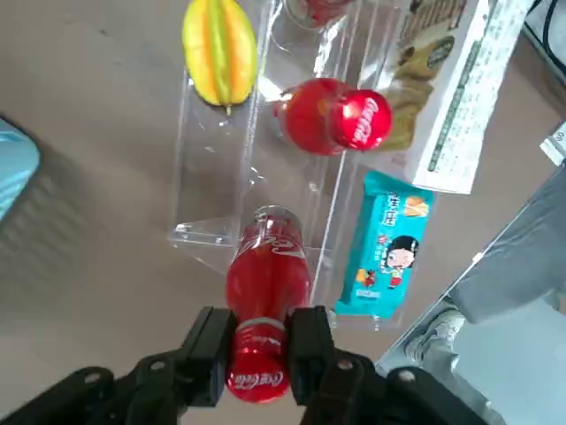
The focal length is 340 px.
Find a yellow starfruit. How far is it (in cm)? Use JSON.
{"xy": [218, 52], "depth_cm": 31.6}
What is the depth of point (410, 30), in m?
0.226
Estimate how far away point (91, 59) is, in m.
0.359
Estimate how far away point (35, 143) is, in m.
0.373
